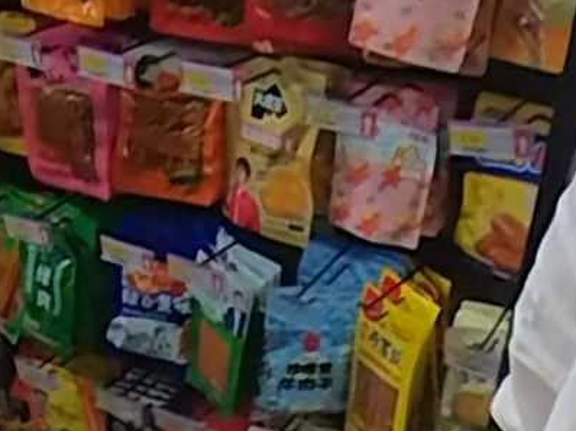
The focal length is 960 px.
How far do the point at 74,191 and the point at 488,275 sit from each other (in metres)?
0.681

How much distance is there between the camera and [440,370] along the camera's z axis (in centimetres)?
139.1

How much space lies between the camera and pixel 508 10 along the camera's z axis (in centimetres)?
117.2

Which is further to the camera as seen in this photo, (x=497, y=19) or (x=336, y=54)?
(x=336, y=54)

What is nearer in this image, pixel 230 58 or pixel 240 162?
pixel 230 58

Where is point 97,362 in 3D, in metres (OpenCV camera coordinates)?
(-0.335, 0.259, 1.658)

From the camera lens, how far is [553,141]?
100.5 cm

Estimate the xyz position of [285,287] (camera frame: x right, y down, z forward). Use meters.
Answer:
(-0.004, 0.105, 1.388)

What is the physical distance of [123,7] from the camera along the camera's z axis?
53.45 inches

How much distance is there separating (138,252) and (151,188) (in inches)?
4.46

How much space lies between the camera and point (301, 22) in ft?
4.145

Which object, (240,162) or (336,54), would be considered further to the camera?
(240,162)

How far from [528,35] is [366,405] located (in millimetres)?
624

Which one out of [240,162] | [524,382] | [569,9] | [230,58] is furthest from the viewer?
[240,162]

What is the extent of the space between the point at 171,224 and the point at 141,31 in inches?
11.83

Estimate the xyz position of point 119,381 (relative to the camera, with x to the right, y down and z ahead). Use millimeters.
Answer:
(-300, 294, 1672)

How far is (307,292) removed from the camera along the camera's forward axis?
1373mm

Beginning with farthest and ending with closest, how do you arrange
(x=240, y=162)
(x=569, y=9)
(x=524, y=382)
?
(x=240, y=162)
(x=569, y=9)
(x=524, y=382)

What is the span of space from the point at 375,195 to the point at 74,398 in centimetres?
71.7

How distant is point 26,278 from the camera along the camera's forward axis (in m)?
1.615

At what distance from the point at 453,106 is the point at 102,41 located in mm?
509

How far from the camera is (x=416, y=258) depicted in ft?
4.593

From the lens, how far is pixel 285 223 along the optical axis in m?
1.454
